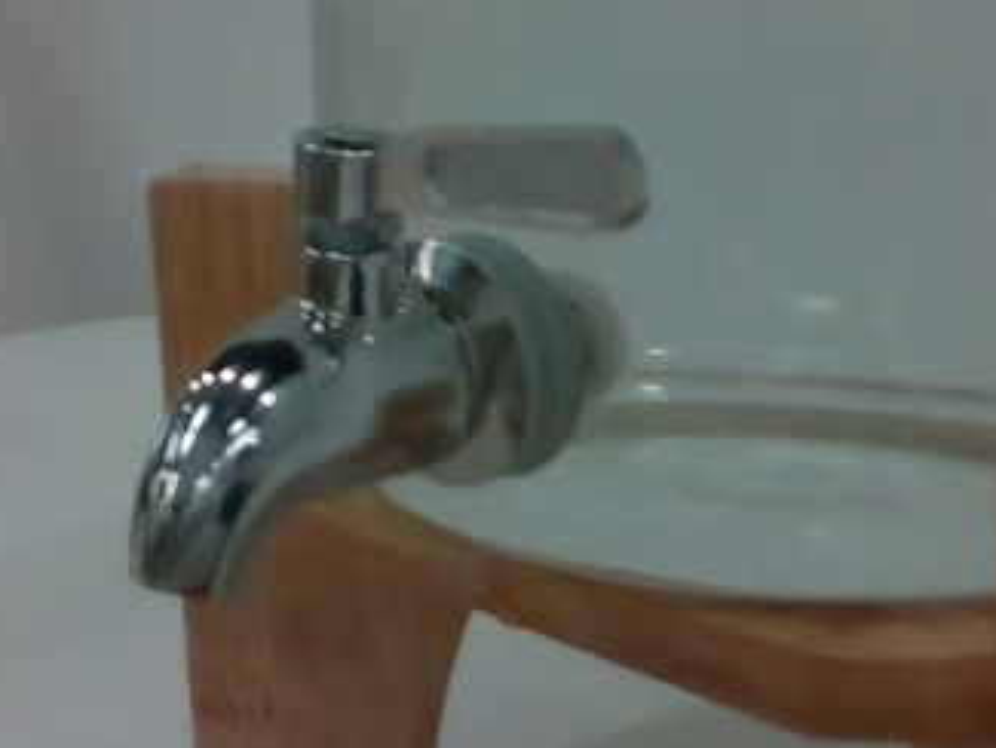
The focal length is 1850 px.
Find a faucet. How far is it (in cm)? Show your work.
Location: (442, 360)
Endpoints: (278, 309), (565, 441)
Apparent size = √((565 − 278)² + (441 − 309)²) = 316 px
Physical size ≈ 4.2 cm
Depth = focal length × physical size ÷ apparent size = 1850 × 4.2 ÷ 316 = 24.6 cm
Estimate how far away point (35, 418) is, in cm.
66.3
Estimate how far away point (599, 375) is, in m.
0.25
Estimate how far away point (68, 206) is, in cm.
82.0
